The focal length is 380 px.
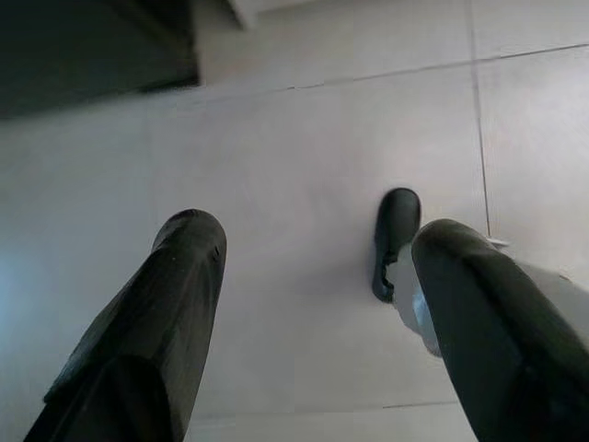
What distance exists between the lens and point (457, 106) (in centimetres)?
61.0

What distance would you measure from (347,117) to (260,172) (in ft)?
0.564

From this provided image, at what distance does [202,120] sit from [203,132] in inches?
0.81

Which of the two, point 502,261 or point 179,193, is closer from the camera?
point 502,261

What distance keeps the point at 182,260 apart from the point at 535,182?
678mm

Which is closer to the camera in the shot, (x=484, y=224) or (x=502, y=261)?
(x=502, y=261)

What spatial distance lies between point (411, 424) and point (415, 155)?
0.473 metres

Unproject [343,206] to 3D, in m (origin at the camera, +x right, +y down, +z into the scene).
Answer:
(0.078, -0.023, 0.636)

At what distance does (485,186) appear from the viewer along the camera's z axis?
0.616 metres

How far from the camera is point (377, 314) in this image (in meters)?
0.647

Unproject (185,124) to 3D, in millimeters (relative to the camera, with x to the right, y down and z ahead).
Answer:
(-195, -166, 652)

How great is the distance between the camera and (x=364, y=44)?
61.4 centimetres

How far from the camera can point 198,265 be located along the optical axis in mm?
79

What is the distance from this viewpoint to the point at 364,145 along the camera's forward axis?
0.624 m

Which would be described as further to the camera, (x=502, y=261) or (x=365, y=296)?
(x=365, y=296)

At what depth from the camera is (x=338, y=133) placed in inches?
24.67

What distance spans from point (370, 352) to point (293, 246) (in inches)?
9.03

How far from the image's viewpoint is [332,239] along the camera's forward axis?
2.105 ft

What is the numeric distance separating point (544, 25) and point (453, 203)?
12.27 inches

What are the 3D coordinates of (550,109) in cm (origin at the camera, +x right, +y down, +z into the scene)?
(40.6, -17.8, 59.8)

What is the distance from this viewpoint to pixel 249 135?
0.640m
